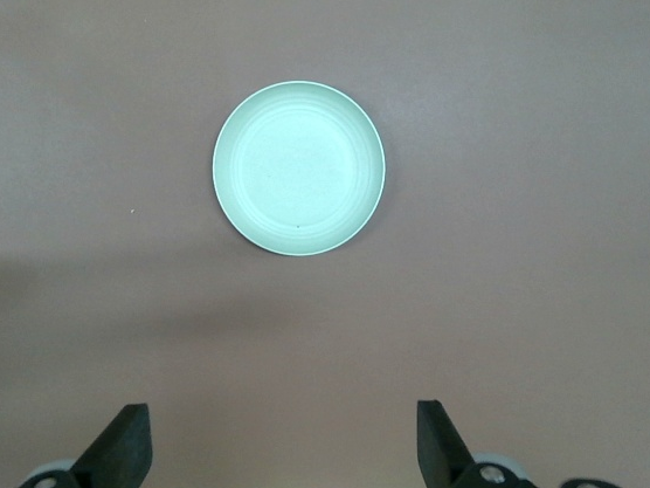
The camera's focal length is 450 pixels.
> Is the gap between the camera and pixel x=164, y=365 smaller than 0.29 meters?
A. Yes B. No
B.
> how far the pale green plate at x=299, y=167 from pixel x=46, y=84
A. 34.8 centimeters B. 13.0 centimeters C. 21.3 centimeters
A.
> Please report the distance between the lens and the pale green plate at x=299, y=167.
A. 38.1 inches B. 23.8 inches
B.
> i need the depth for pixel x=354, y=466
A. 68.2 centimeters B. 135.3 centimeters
A.
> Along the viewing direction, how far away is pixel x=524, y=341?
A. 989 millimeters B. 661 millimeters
B.
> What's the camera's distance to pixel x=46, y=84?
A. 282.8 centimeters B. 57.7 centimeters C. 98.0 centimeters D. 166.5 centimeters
B.
